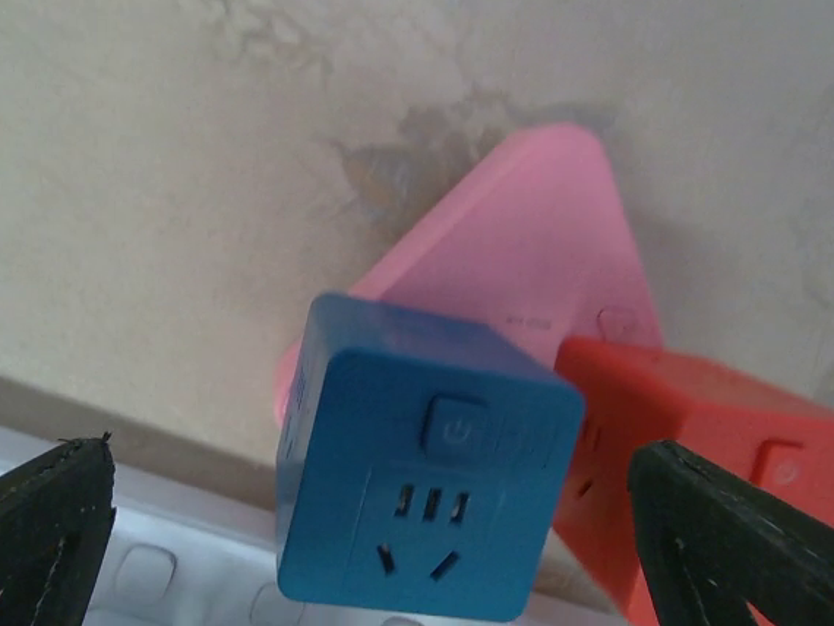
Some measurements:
(1) With a reach of 2 cm from the fingertips, would the gripper be unable to touch the plug at (432, 476) without moving the arm? True or false?
Solution: true
(2) The socket at (177, 562) is where the plug at (432, 476) has to end up. Which way does it move, left or right?
Solution: left
(3) Does pushing the gripper 10 cm ahead make its fingertips undershoot the socket at (177, 562)? True or false?
Solution: false
